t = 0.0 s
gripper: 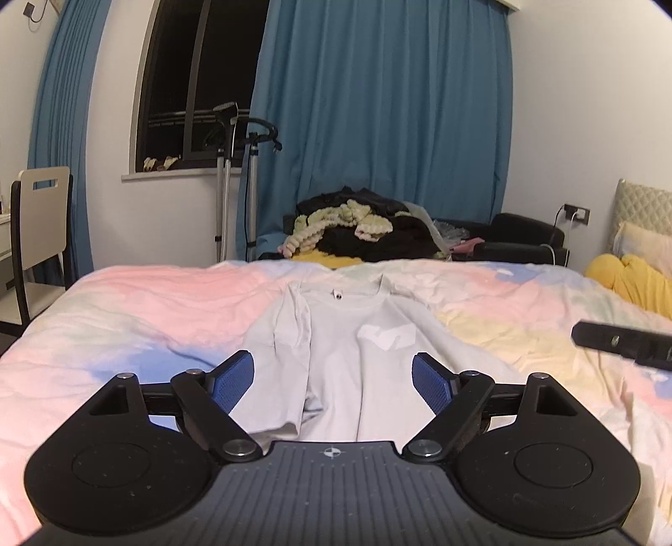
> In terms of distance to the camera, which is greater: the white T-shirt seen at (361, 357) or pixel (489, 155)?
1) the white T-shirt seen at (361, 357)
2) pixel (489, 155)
2
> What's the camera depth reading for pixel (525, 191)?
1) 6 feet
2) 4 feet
1
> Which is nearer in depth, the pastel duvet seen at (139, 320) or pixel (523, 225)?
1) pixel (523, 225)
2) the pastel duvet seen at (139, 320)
2
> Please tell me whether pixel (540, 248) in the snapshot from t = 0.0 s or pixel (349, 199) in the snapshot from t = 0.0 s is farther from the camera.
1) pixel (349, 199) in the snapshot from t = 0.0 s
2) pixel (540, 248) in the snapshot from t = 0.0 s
1
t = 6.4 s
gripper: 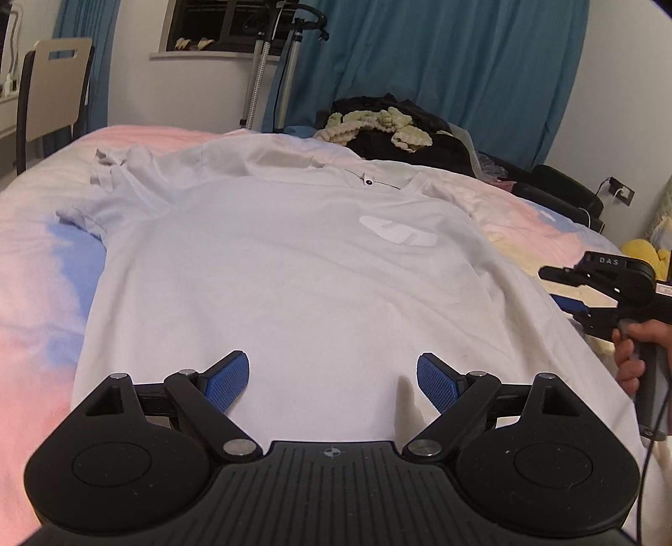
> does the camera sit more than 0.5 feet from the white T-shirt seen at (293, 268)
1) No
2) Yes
2
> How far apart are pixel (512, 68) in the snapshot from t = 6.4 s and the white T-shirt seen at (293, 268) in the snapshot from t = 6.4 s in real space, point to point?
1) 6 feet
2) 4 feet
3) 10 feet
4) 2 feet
1
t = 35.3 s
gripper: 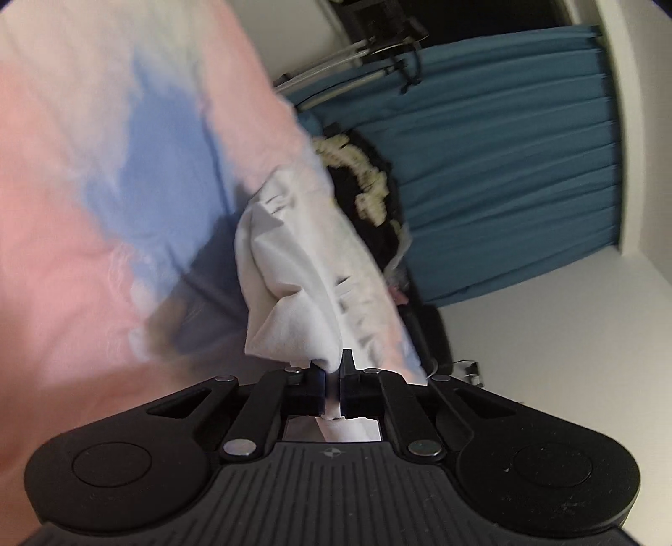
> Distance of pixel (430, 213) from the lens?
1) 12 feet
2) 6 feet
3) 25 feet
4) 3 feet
2
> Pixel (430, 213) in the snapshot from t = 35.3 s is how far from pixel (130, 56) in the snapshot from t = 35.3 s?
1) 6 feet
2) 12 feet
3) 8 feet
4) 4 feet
1
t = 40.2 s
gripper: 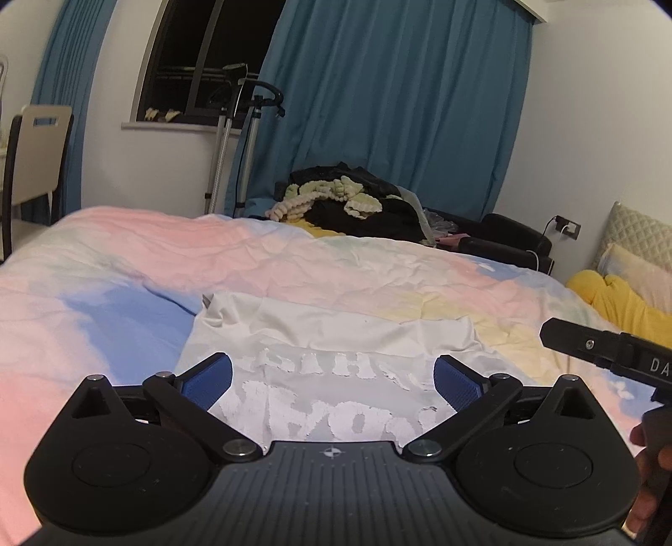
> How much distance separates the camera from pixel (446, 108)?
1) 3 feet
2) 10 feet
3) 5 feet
3
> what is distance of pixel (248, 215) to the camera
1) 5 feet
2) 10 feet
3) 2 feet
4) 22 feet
1
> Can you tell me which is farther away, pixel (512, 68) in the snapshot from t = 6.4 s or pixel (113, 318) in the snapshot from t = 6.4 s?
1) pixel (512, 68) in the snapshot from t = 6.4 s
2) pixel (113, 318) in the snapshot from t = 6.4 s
1
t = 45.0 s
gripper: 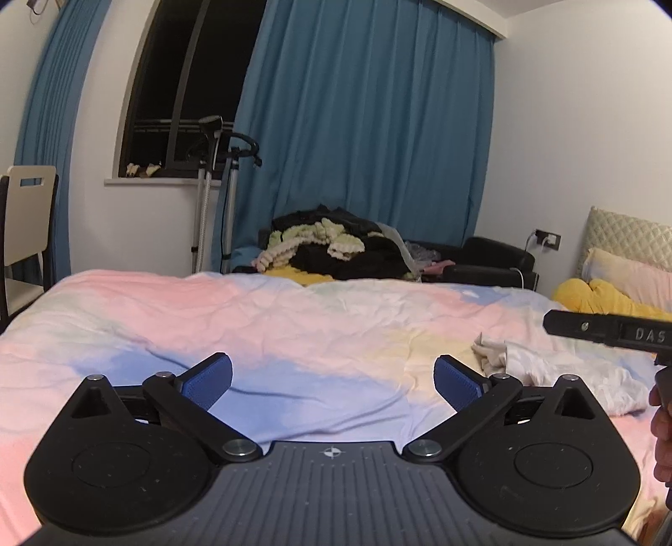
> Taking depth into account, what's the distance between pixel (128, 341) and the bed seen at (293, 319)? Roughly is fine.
1 foot
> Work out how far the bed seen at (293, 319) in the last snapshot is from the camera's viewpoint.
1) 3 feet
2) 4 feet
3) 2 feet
3
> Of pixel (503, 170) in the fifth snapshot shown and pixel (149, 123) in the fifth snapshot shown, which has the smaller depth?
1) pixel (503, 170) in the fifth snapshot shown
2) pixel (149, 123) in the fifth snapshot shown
2
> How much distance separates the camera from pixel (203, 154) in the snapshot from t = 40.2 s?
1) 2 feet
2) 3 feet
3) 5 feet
3
